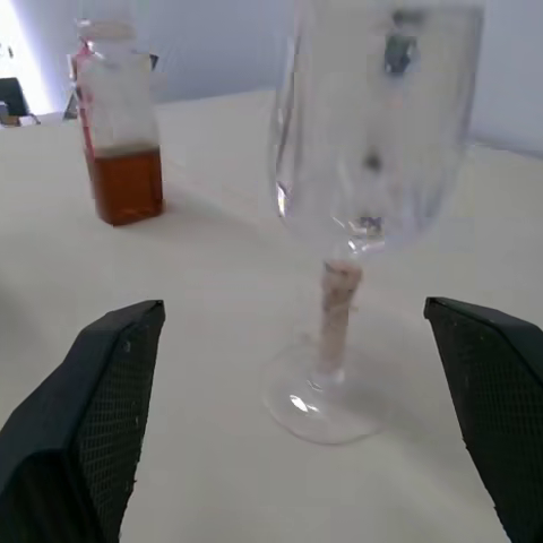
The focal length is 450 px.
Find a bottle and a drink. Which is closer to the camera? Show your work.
Bottle: at (111, 74), depth ≈ 34.1 cm
Drink: at (126, 178), depth ≈ 37.9 cm
Compare the depths: 34.1 < 37.9
Closer to the camera: bottle
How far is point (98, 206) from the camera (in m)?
0.39
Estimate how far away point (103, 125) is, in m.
0.35
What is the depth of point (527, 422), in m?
0.07
